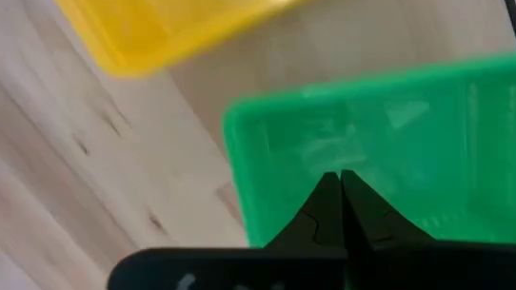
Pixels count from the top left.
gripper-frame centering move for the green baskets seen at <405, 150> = 6.0 centimetres to the right and 3.2 centimetres down
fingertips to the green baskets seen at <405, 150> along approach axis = 10.3 centimetres
